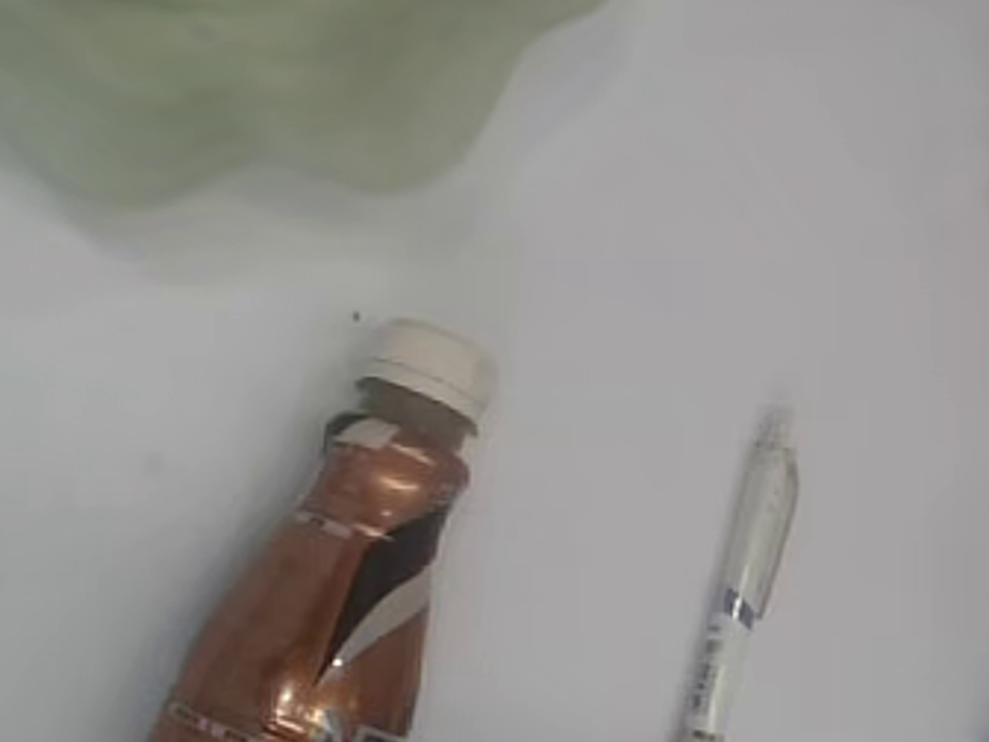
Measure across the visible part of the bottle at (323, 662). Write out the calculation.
Actual size: about 5.2 cm
Endpoints: (211, 617), (413, 699)
Size in the image = sqrt((413 - 211)^2 + (699 - 617)^2) = 218 px
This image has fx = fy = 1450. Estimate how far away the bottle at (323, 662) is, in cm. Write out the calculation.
Depth = focal length * actual size / size in the image = 1450 * 5.2 / 218 = 34.6 cm
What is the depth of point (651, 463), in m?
0.41
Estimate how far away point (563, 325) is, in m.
0.40
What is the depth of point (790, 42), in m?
0.42
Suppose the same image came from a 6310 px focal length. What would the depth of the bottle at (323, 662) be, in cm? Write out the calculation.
Depth = focal length * actual size / size in the image = 6310 * 5.2 / 218 = 150.5 cm
